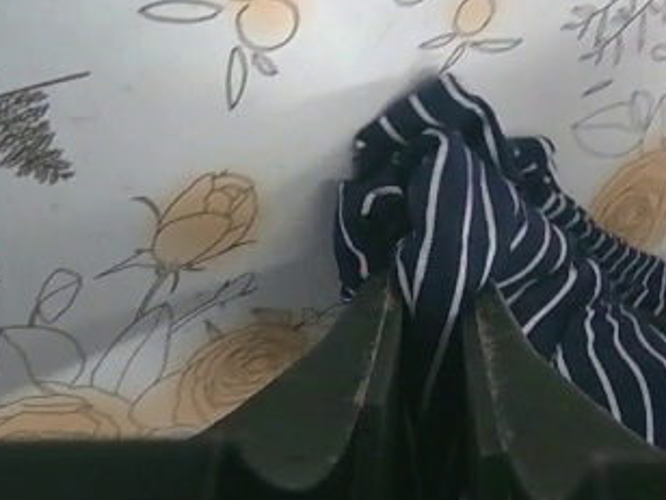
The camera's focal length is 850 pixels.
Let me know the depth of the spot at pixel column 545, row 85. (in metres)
Maybe 0.164 meters.

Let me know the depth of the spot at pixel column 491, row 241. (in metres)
Maybe 0.139 meters.

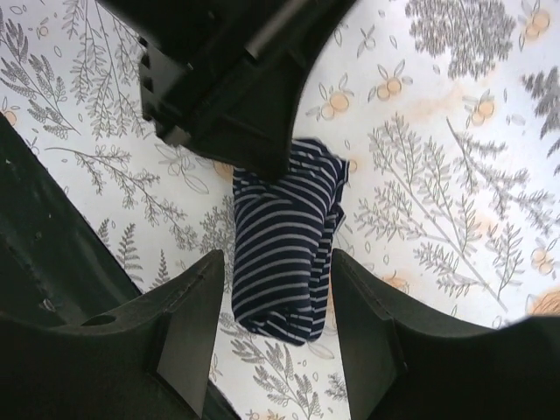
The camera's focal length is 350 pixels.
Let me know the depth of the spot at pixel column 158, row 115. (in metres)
Maybe 0.128 meters.

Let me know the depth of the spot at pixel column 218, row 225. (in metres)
Maybe 0.246 meters.

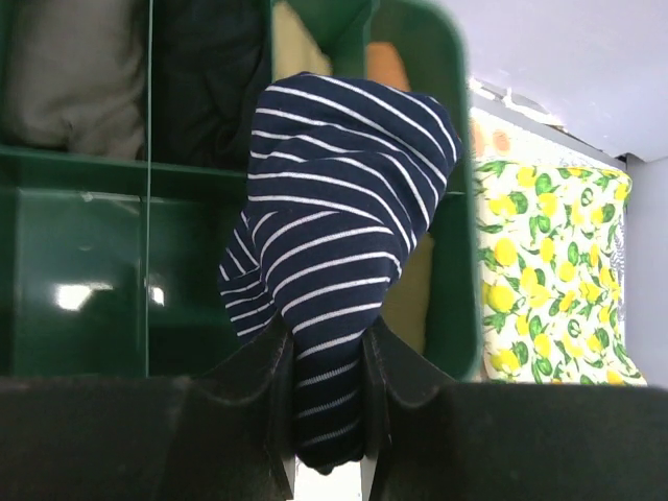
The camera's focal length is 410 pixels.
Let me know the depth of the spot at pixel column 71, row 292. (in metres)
Maybe 0.222 meters.

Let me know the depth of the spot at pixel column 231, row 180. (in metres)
Maybe 0.211 meters.

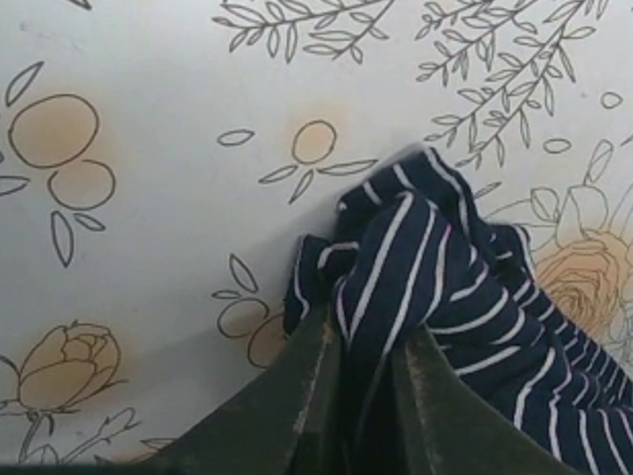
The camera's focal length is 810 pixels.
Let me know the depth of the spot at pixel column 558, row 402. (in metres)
Maybe 0.156 meters.

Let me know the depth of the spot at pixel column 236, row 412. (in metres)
Maybe 0.096 meters.

